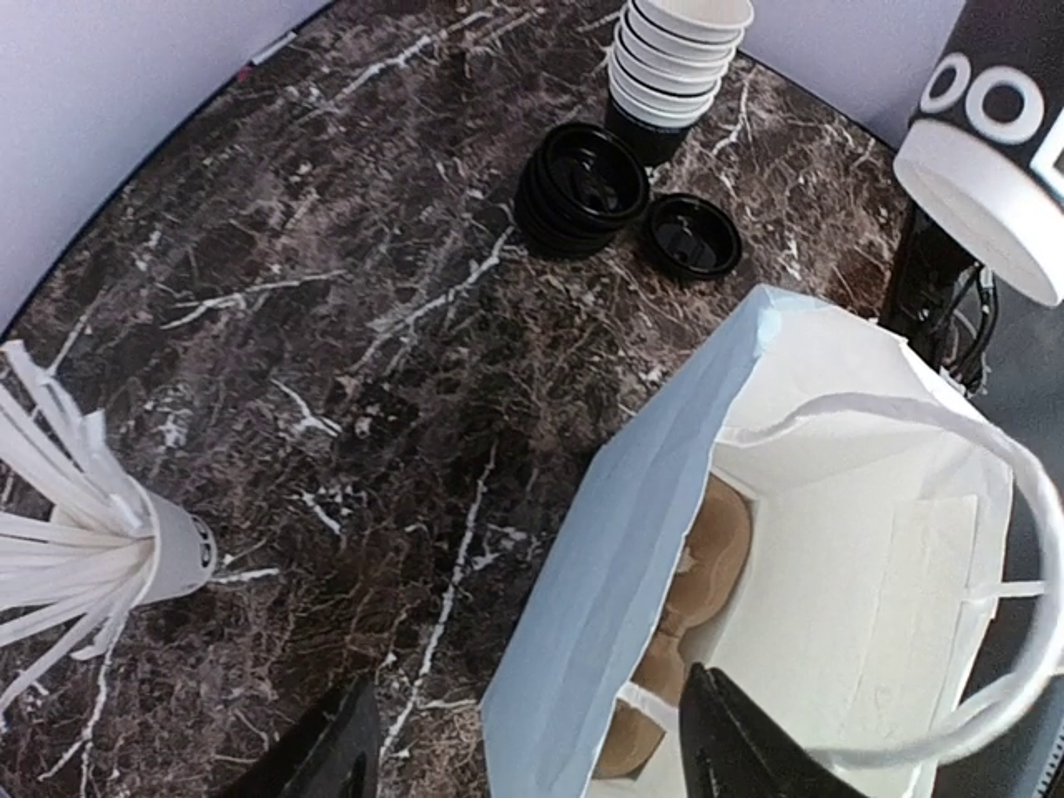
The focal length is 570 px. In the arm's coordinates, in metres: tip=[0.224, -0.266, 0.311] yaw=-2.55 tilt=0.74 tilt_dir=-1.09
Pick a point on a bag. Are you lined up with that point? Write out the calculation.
Bag: at (873, 477)
Going straight down, the gripper lands at: (485, 616)
Offset right in the picture ~ 0.177 m
Offset up in the picture ~ 0.058 m
Picture right, in the arm's axes = (cos(yaw), sin(yaw)) = (cos(-2.55), sin(-2.55)) = (-0.830, -0.558)
Picture up, in the arm's axes = (-sin(yaw), cos(yaw)) = (0.558, -0.830)
Move = offset right * picture right + offset up * picture up = 0.177 * (-0.830, -0.558) + 0.058 * (0.558, -0.830) = (-0.115, -0.147) m
New position = tip + move = (0.224, -0.266) + (-0.115, -0.147) = (0.109, -0.413) m
Length of the move = sqrt((-0.115)**2 + (-0.147)**2) = 0.187 m
Lined up (within 0.02 m)? 0.187 >= 0.02, so no
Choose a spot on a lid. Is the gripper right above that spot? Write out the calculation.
Lid: at (692, 241)
Going straight down, the gripper lands at: (485, 616)
Offset right in the picture ~ 0.177 m
Offset up in the picture ~ 0.298 m
Picture right, in the arm's axes = (cos(yaw), sin(yaw)) = (cos(-2.55), sin(-2.55)) = (-0.830, -0.558)
Picture up, in the arm's axes = (-sin(yaw), cos(yaw)) = (0.558, -0.830)
Move = offset right * picture right + offset up * picture up = 0.177 * (-0.830, -0.558) + 0.298 * (0.558, -0.830) = (0.019, -0.346) m
New position = tip + move = (0.224, -0.266) + (0.019, -0.346) = (0.243, -0.612) m
Length of the move = sqrt(0.019**2 + (-0.346)**2) = 0.347 m
Lined up (within 0.02 m)? 0.347 >= 0.02, so no
